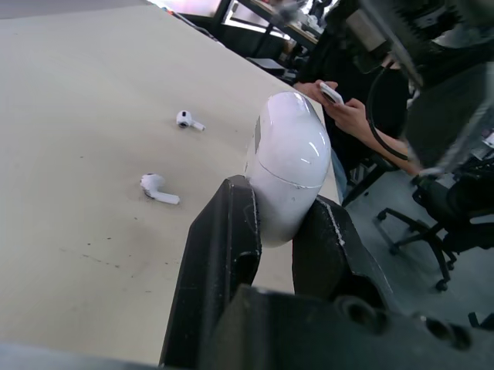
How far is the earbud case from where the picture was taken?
The estimated depth of the earbud case from the camera is 7.5 centimeters.

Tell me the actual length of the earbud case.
In the real world, the longest dimension of the earbud case is about 4.4 centimeters.

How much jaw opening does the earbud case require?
For the earbud case, the width is 2.1 centimeters.

